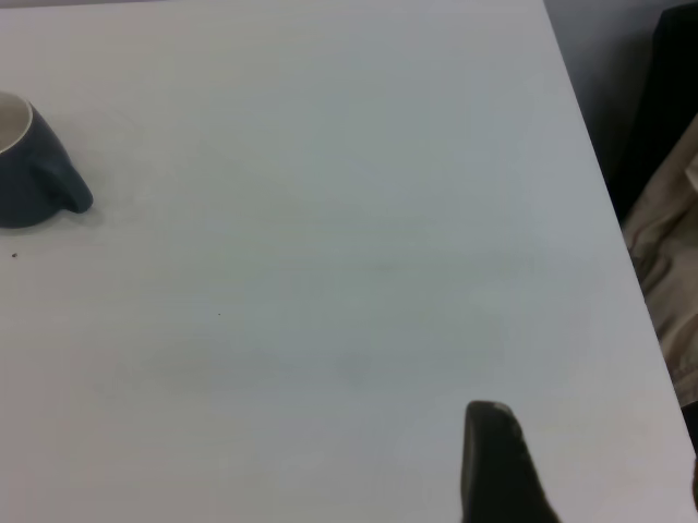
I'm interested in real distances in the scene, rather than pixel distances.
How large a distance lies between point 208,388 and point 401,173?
263mm

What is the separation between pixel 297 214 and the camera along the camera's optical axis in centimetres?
59.3

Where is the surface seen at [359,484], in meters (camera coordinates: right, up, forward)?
(0.011, -0.152, 0.465)

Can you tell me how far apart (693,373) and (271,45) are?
0.643 metres

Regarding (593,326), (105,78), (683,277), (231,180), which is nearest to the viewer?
(593,326)

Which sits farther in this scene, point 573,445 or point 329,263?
point 329,263

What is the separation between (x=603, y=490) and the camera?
460 mm

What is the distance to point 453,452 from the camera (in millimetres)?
475

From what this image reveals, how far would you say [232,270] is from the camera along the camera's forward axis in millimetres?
562

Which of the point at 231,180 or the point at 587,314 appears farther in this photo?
the point at 231,180

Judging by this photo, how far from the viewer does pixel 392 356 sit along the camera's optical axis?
516mm

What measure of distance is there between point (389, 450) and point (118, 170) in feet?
1.183

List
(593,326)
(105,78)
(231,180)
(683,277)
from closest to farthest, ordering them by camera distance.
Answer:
(593,326) → (231,180) → (105,78) → (683,277)

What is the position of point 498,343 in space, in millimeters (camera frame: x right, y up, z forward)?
(122, -60, 521)

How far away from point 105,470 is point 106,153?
0.306 m

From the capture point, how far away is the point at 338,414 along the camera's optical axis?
49.2 cm

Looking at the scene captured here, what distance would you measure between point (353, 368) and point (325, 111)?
0.915ft

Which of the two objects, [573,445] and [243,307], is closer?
[573,445]

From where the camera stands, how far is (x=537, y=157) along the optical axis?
0.624 metres

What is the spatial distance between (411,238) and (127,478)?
0.294 meters

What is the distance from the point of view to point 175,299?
1.796 feet

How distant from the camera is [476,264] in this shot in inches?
22.09

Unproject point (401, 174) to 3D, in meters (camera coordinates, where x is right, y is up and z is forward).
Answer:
(0.055, 0.086, 0.615)
